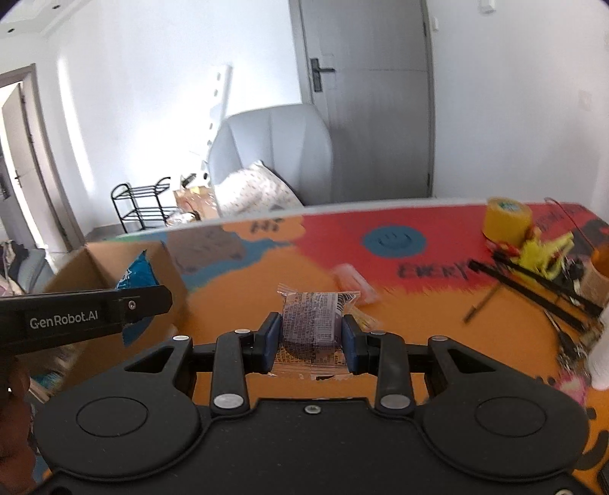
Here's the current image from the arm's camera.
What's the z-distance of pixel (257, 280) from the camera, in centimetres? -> The camera is 37.6 cm from pixel (257, 280).
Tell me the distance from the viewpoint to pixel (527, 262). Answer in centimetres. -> Looks like 29.9 cm.
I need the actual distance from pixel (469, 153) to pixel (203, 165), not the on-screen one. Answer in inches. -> approx 65.2 in
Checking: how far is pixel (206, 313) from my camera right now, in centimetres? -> Maybe 33.1 cm.
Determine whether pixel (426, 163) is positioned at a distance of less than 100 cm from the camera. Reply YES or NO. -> NO.
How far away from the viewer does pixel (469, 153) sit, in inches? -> I'd estimate 48.6 in.
